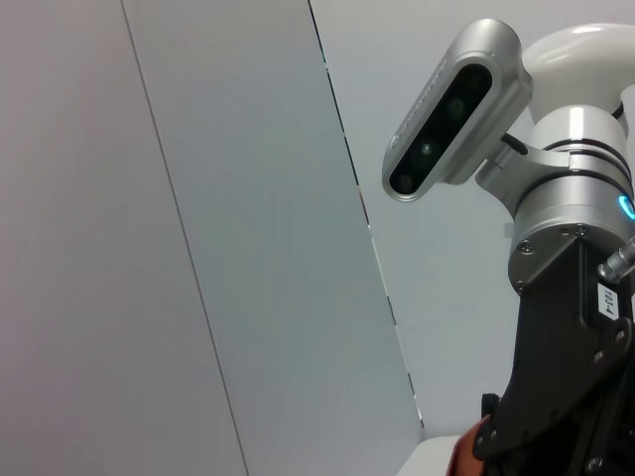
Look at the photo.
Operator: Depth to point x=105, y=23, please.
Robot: approx. 525 millimetres
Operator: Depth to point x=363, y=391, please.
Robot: approx. 765 millimetres
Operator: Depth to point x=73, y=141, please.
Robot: approx. 467 millimetres
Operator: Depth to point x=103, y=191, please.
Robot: approx. 479 millimetres
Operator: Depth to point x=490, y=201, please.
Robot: approx. 802 millimetres
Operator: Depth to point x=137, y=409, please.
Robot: approx. 460 millimetres
